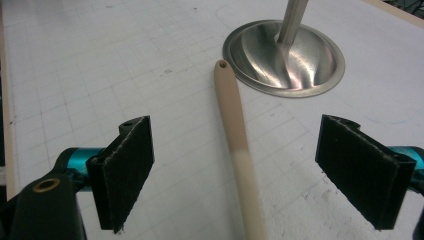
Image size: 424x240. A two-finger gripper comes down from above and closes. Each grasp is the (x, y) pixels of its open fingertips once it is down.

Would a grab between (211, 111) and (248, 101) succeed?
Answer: Yes

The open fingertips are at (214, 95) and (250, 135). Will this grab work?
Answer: No

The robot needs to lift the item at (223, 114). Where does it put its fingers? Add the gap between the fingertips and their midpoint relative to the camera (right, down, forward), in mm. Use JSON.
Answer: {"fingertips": [[210, 130], [256, 125]], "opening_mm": 42, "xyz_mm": [20, 8, 200]}

